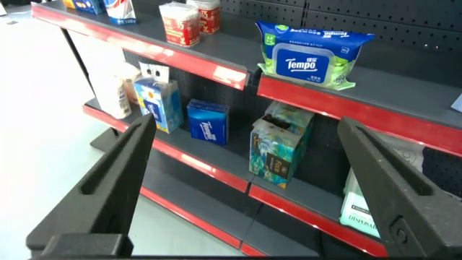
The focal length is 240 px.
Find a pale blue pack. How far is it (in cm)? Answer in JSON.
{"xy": [157, 94], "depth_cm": 85.5}
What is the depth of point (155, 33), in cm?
65.4
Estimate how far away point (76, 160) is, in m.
1.723
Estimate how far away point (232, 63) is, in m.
0.521
